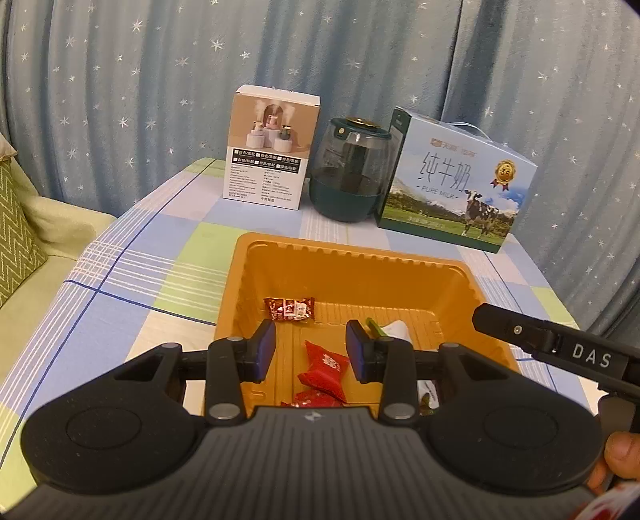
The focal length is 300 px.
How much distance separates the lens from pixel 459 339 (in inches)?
11.99

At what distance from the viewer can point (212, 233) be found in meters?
0.409

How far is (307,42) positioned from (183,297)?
56.2cm

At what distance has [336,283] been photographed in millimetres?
330

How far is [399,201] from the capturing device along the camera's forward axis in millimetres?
493

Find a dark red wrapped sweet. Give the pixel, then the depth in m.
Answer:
(289, 309), 0.302 m

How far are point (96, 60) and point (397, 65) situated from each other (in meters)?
0.816

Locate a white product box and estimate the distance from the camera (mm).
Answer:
(272,147), 450 mm

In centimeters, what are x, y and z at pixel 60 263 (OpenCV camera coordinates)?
(-80.3, 3.1, 69.8)

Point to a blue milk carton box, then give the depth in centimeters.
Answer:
(452, 184), 46.7 centimeters

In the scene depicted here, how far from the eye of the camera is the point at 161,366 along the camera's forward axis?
78mm

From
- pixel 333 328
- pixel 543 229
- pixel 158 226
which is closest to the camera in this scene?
pixel 333 328

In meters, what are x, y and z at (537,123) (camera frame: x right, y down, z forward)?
(0.570, -0.330, 0.541)

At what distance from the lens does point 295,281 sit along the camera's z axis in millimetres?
326

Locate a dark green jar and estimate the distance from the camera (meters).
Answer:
[350,171], 0.450 meters

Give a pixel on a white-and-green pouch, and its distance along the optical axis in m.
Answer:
(394,329), 0.313 m

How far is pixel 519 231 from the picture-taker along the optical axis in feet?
2.394

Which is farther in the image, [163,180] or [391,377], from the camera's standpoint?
[163,180]

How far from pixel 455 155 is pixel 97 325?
0.556 metres

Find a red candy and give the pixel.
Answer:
[324,370]

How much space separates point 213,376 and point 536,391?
0.088 m

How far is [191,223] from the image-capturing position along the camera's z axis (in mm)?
418

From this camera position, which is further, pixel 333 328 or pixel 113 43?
pixel 113 43
